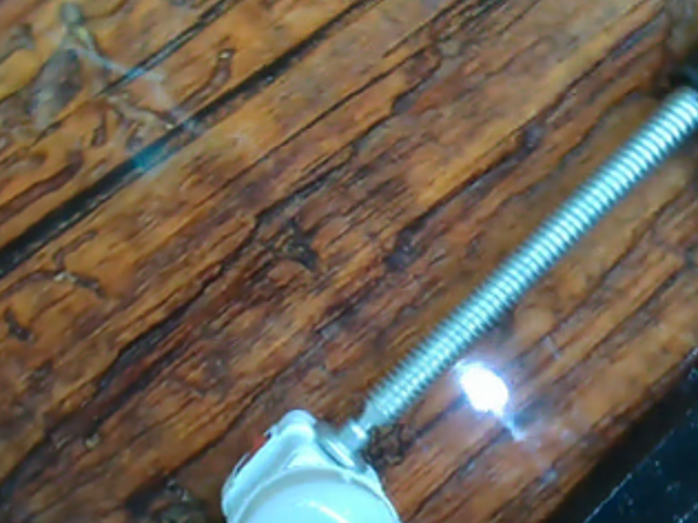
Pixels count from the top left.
Operator: If I'm looking through this camera, how far away is pixel (402, 260)?
Robot: About 361mm
Operator: Quick check: how far is pixel (49, 189) from pixel (176, 384)?
Robot: About 81mm
Operator: Tell me how far into the scene pixel (49, 189) sits, measured from the camera.
Robot: About 341mm
Operator: what depth is pixel (127, 304) at
Robot: About 350mm
